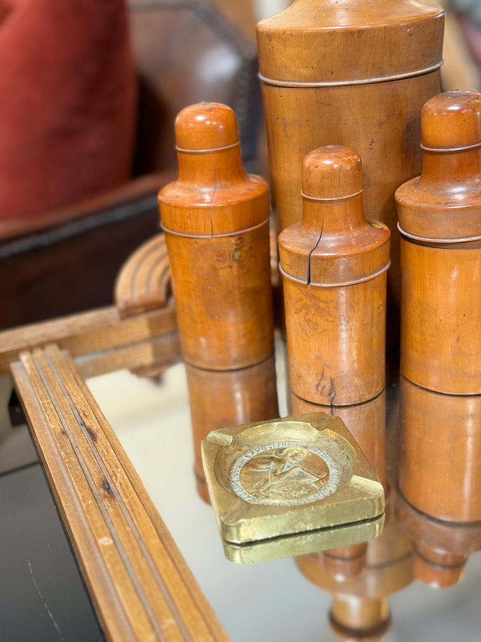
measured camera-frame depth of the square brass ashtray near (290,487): 0.624 meters.
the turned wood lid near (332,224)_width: 0.066 meters.
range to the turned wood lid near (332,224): 0.677 meters.
